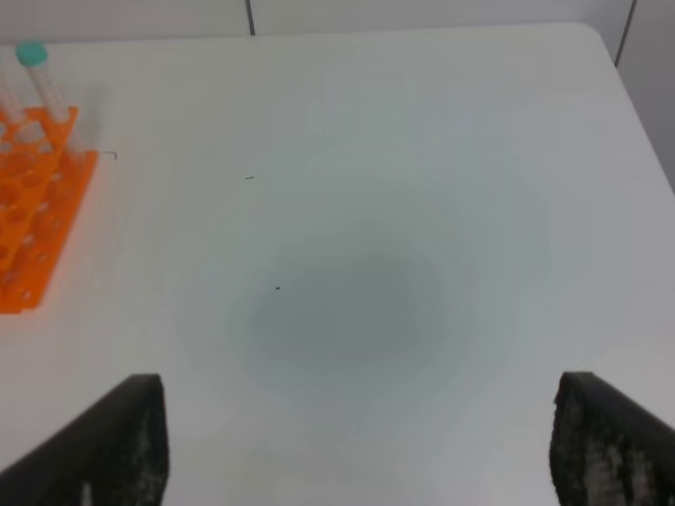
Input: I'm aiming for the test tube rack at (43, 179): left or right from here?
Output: Left
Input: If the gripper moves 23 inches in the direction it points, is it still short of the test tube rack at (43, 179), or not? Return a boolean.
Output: False
